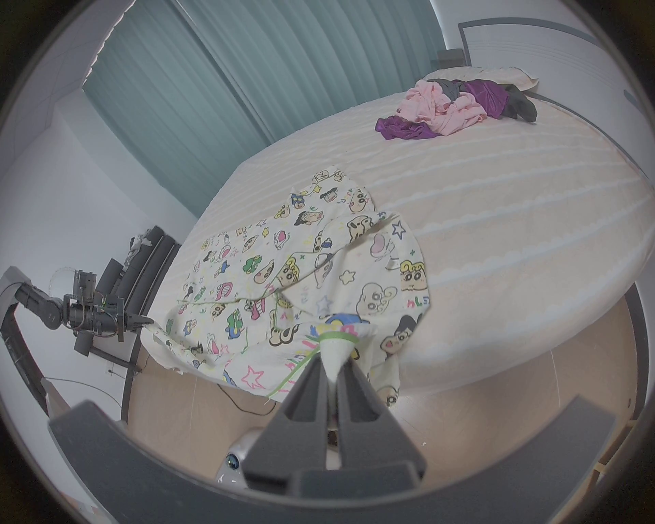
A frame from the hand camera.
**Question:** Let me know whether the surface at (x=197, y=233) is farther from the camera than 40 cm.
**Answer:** yep

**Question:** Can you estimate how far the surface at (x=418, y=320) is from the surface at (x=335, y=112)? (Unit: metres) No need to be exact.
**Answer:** Roughly 1.72 m in a straight line.

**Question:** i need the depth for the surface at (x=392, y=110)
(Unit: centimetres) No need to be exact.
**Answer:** Looks like 61 cm.

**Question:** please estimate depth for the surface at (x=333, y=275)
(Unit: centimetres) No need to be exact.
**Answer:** About 23 cm.

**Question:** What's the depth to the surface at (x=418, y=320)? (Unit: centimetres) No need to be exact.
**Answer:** That's 17 cm.

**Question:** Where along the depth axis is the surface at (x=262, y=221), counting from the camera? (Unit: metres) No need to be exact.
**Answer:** The surface at (x=262, y=221) sits about 0.43 m away.

